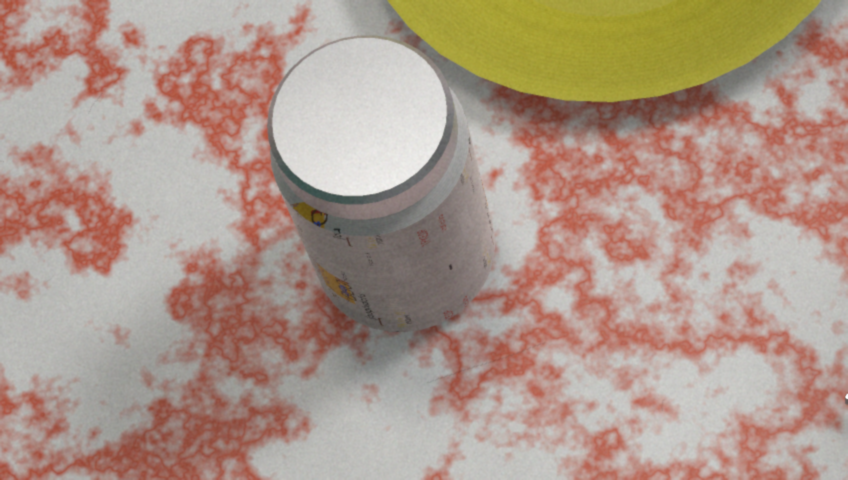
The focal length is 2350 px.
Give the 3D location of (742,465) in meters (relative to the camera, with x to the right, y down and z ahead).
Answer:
(0.104, 0.074, 0.769)

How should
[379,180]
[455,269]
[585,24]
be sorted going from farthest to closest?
[585,24] > [455,269] > [379,180]

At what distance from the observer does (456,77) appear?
84.0 cm

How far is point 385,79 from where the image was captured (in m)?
0.721

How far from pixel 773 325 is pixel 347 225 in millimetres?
158

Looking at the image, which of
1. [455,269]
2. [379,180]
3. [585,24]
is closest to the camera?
[379,180]

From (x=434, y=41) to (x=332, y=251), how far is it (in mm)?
118

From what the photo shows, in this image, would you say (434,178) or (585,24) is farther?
(585,24)

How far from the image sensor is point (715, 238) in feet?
2.632

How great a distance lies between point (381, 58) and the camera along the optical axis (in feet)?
2.376

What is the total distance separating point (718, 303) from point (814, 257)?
0.036 meters

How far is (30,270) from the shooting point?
0.831 metres

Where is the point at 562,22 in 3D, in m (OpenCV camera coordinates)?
(0.049, -0.077, 0.836)

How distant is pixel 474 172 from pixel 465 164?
18 millimetres

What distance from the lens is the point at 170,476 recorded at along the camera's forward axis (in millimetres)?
793

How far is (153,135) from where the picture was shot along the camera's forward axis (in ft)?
2.777

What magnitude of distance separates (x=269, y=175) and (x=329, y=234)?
111 mm

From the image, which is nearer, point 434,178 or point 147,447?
point 434,178

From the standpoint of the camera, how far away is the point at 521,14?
838 millimetres

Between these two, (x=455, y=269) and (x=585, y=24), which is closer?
(x=455, y=269)

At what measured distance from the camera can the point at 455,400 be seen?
791 mm

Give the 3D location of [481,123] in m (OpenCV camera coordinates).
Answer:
(0.020, -0.041, 0.831)

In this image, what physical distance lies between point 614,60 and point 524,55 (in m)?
0.032
